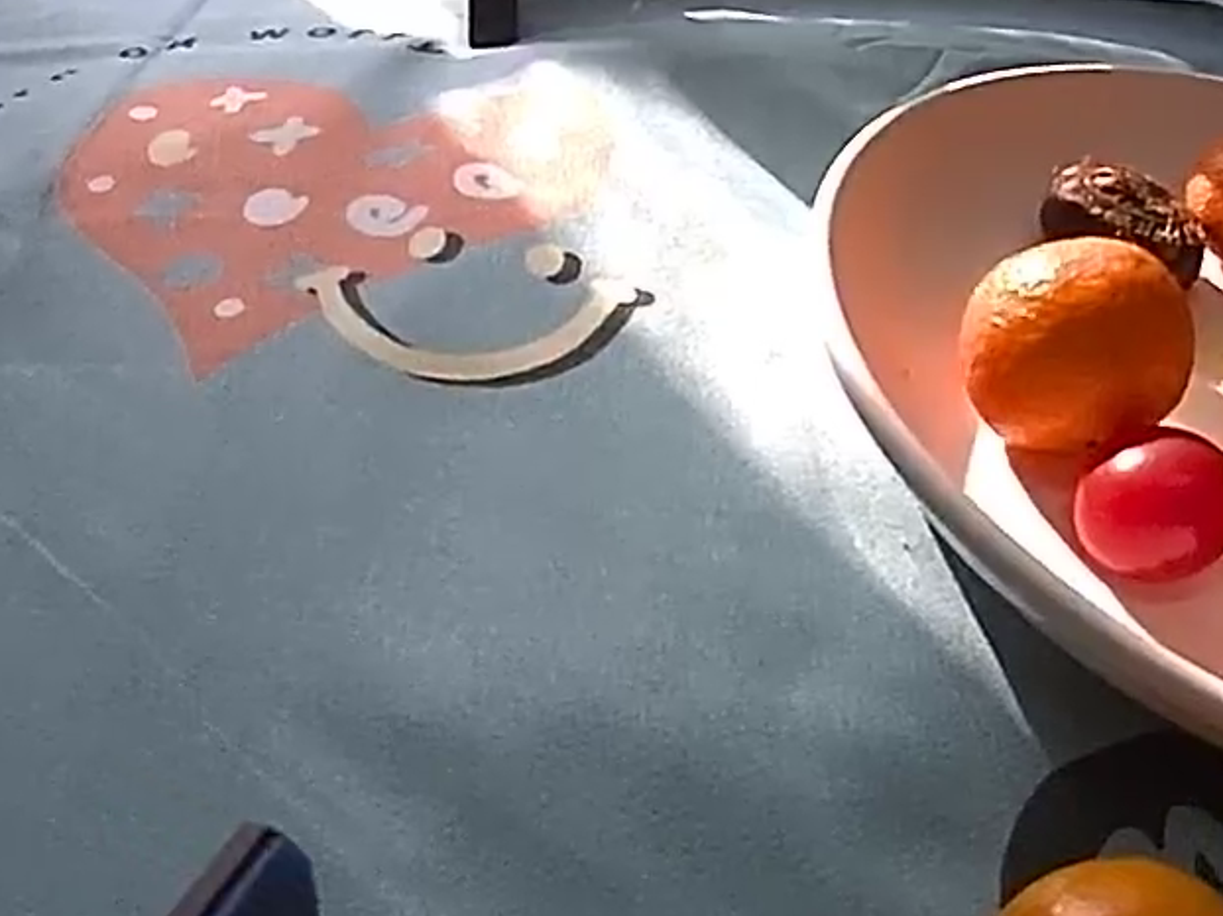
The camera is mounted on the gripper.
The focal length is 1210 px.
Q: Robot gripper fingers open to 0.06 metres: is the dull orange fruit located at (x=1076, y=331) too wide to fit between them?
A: No
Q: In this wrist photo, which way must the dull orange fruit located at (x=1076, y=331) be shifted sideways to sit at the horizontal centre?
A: Left
